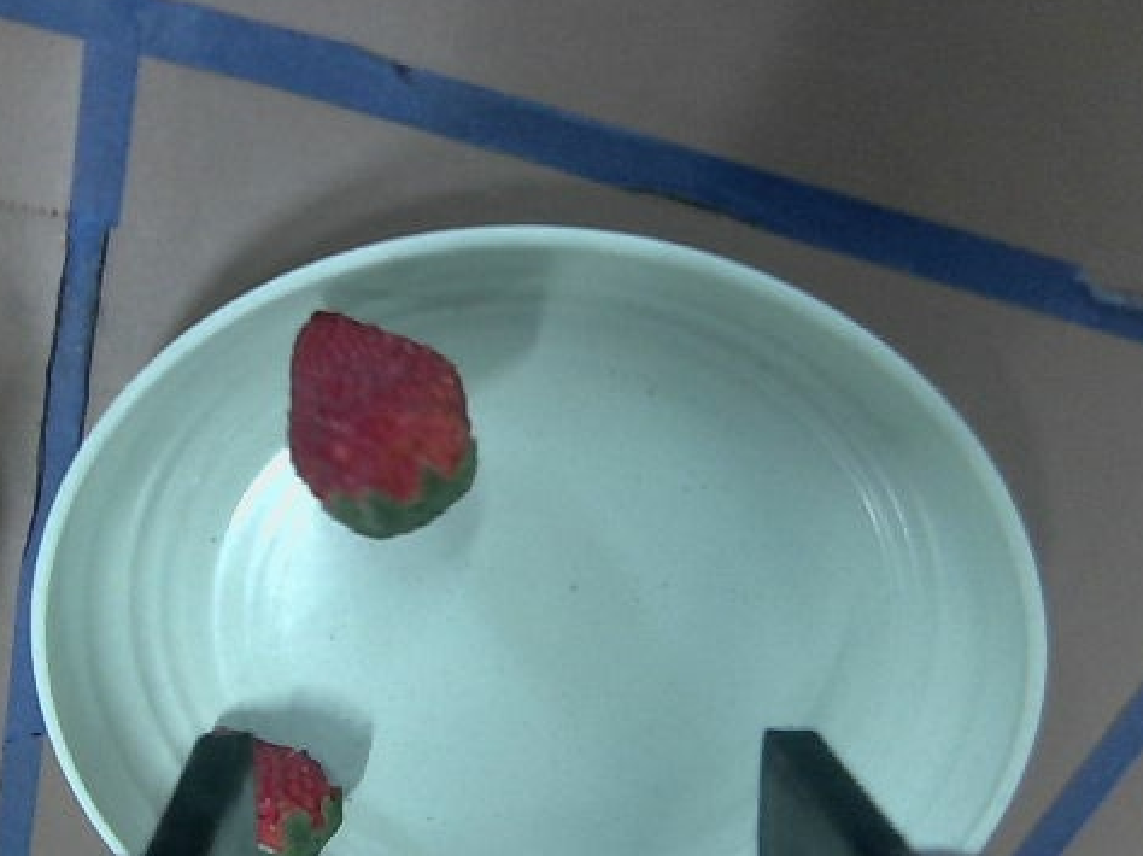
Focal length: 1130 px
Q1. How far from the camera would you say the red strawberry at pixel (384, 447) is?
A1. 0.189 m

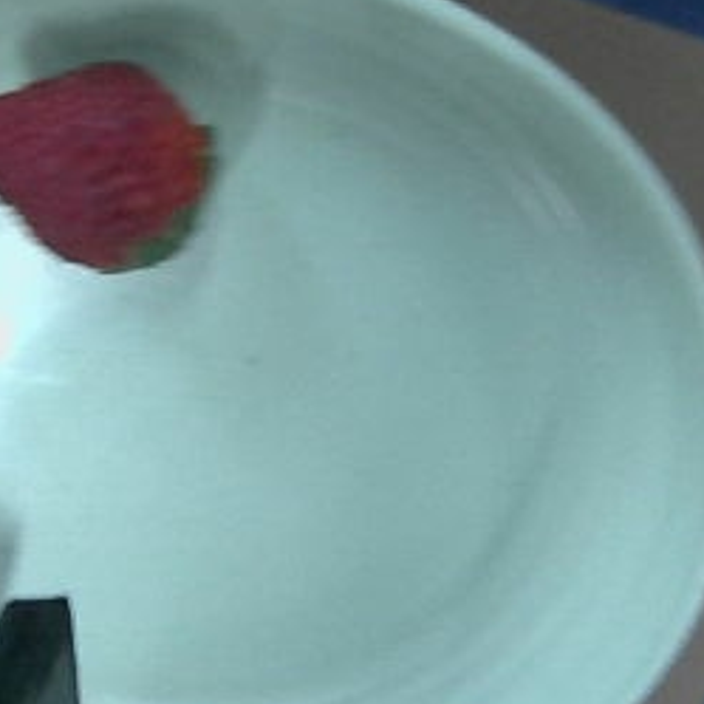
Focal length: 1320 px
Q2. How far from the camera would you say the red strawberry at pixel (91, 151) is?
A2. 0.213 m

